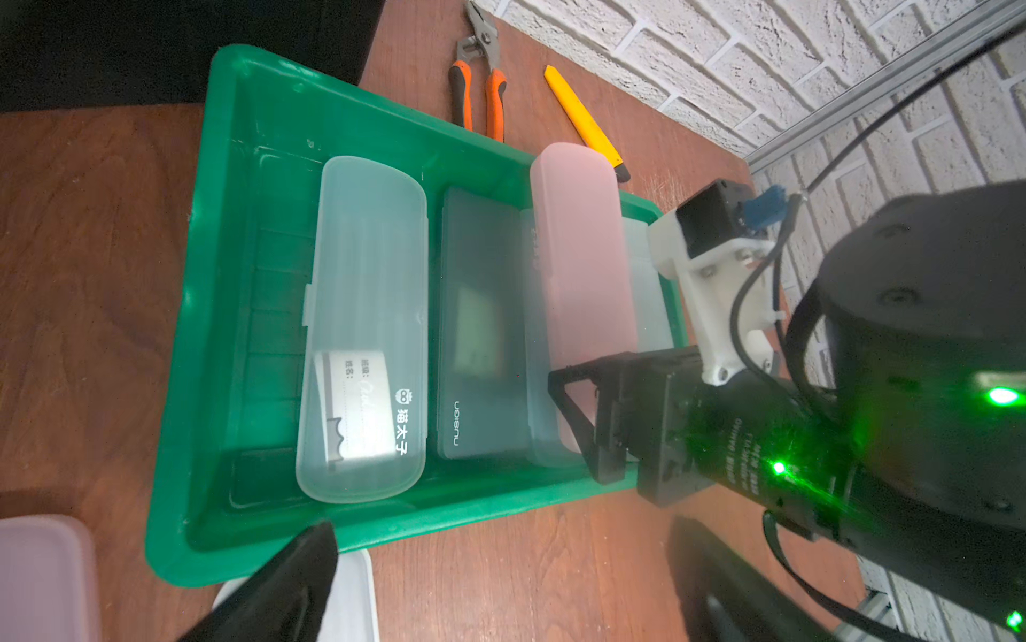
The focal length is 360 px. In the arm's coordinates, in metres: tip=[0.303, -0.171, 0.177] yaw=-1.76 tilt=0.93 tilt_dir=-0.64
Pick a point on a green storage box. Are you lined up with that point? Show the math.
Green storage box: at (286, 116)
Where the gripper would land if lowered straight down: (390, 499)
Error right in the picture ≈ -0.085 m
Error up in the picture ≈ 0.210 m
Picture right, in the arm's axes = (cos(yaw), sin(yaw)) = (cos(-1.76), sin(-1.76)) = (-0.188, -0.982)
Picture up, in the arm's axes = (-sin(yaw), cos(yaw)) = (0.982, -0.188)
Move = error right × picture right + error up × picture up = -0.085 × (-0.188, -0.982) + 0.210 × (0.982, -0.188) = (0.222, 0.044) m
Target = tip + move = (0.303, -0.171) + (0.222, 0.044) = (0.525, -0.127) m
Length of the move = √(0.222² + 0.044²) = 0.226 m
Lined up (within 0.02 m)? 0.226 ≥ 0.02, so no
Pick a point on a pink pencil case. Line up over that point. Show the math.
Pink pencil case: at (575, 192)
Where the gripper would land if lowered straight down: (390, 499)
Error right in the picture ≈ 0.095 m
Error up in the picture ≈ 0.186 m
Picture right, in the arm's axes = (cos(yaw), sin(yaw)) = (cos(-1.76), sin(-1.76)) = (-0.188, -0.982)
Picture up, in the arm's axes = (-sin(yaw), cos(yaw)) = (0.982, -0.188)
Move = error right × picture right + error up × picture up = 0.095 × (-0.188, -0.982) + 0.186 × (0.982, -0.188) = (0.165, -0.128) m
Target = tip + move = (0.303, -0.171) + (0.165, -0.128) = (0.468, -0.299) m
Length of the move = √(0.165² + (-0.128)²) = 0.209 m
Lined up before the move (within 0.02 m)? 0.209 ≥ 0.02, so no
